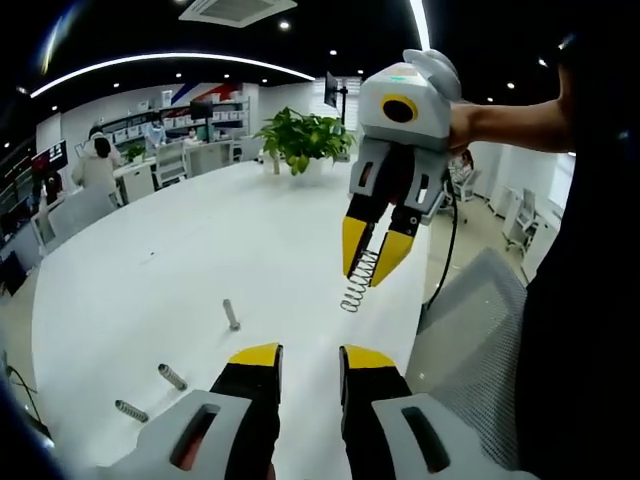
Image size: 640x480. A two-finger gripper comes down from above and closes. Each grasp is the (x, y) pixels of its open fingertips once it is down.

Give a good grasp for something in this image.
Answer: [[165, 385], [182, 370]]

